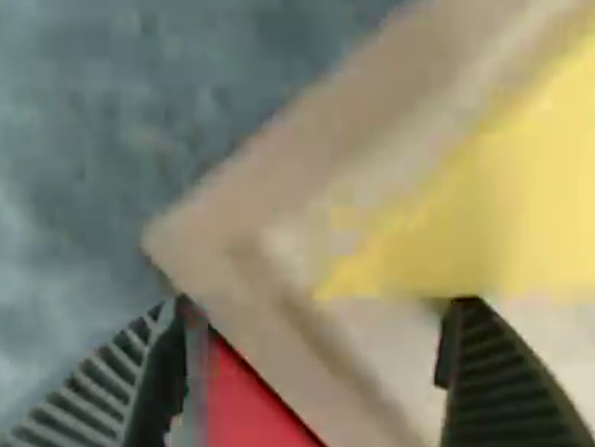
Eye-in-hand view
Need depth of the spot at pixel (531, 22) from the camera. I need it in centimeters. Roughly is fine. Don't use digits.
ten centimetres
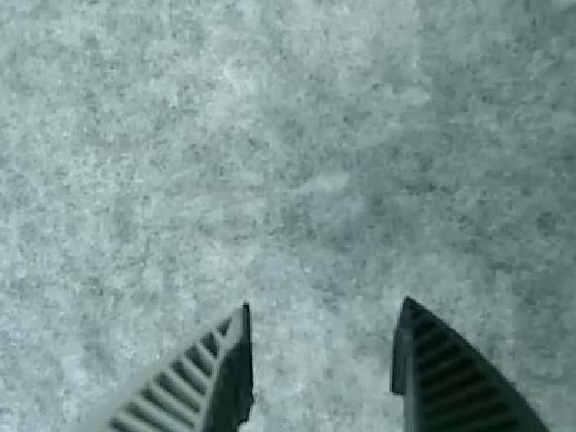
Need depth of the spot at pixel (99, 163) from the camera. I need it in centimeters. Roughly is fine. Don't use digits.
sixteen centimetres
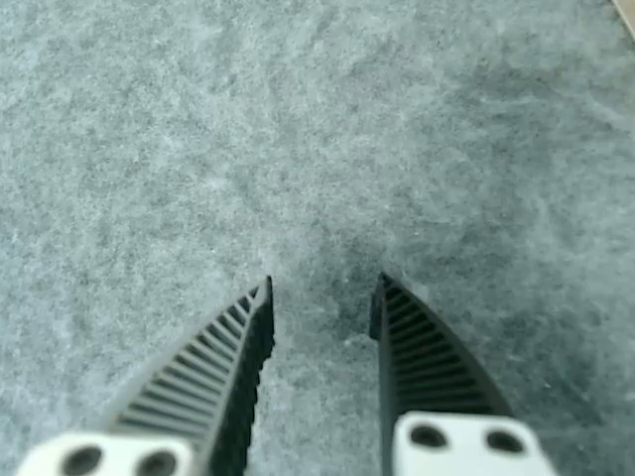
Need depth of the spot at pixel (415, 115) from the camera. I need it in centimeters. Roughly is fine. Don't use digits.
fifteen centimetres
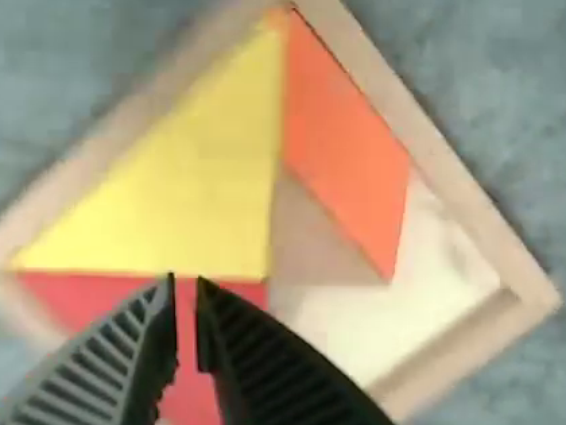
Need depth of the spot at pixel (562, 34) from the camera. I need it in centimeters. Roughly is fine. Don't use digits.
fifteen centimetres
